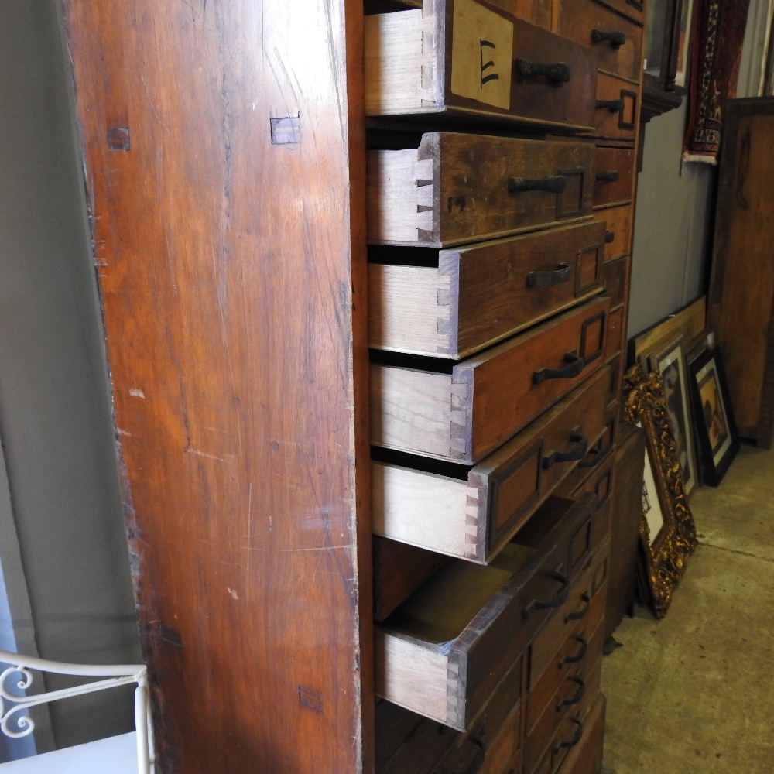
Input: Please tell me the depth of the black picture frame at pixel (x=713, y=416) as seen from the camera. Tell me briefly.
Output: 4.14 m, roughly.
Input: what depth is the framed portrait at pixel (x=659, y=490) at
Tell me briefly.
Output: Roughly 3.20 m.
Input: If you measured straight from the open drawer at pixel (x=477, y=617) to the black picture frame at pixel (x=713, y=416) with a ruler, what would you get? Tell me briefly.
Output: About 2.93 m.
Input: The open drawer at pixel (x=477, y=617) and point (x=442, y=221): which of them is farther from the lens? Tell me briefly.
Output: Looks like the open drawer at pixel (x=477, y=617).
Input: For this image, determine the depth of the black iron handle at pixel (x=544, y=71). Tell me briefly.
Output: The camera is 1.37 m from the black iron handle at pixel (x=544, y=71).
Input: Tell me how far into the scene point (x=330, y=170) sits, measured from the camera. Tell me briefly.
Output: It's about 1.23 m away.
